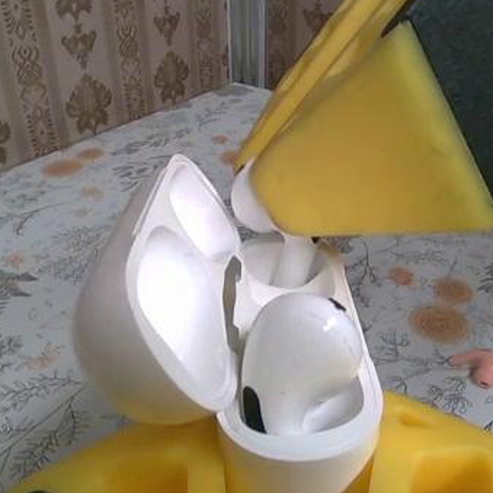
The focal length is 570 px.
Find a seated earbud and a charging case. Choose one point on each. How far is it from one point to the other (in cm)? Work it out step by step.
Seated earbud: pixel (301, 357), depth ≈ 6.8 cm
Charging case: pixel (162, 327), depth ≈ 6.4 cm
Difference in the image plane ≈ 1.6 cm
Depth difference = 6.8 - 6.4 = 0.4 cm
Total distance = sqrt(difference in the image plane^2 + depth difference^2) = sqrt(1.6^2 + 0.4^2) = 1.6 cm
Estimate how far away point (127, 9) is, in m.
0.69
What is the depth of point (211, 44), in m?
0.83
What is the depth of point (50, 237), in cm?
46.8
